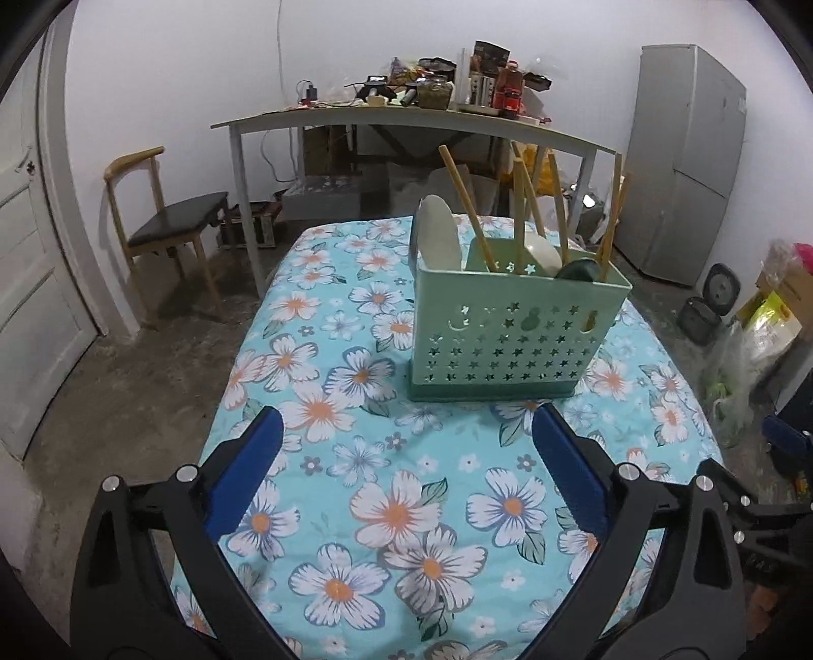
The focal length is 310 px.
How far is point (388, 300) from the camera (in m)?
0.400
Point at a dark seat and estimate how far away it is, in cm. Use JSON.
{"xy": [168, 224], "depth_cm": 82.7}
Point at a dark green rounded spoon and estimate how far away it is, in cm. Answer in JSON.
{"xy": [577, 269], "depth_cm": 20.3}
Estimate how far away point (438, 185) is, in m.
1.288
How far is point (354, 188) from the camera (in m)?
1.083
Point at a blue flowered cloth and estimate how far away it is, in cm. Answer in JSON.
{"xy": [356, 457], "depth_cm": 23.7}
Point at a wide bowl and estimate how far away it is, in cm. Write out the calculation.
Location: (440, 234)
Endpoints: (415, 236), (457, 231)
Apparent size = √((457 − 415)² + (236 − 231)²) = 42 px
Physical size ≈ 3.1 cm
Depth = focal length × physical size ÷ apparent size = 310 × 3.1 ÷ 42 = 22.9 cm
